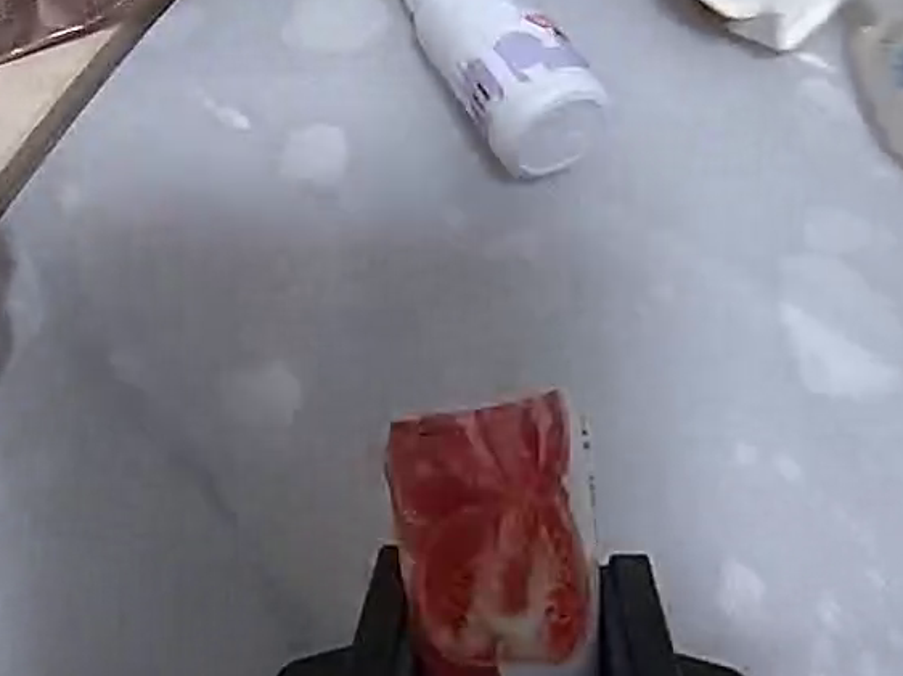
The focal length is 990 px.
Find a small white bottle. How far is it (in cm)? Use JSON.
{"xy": [513, 69], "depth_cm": 18.3}
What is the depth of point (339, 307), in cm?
17.9
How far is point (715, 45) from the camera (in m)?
0.221
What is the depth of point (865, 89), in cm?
22.4
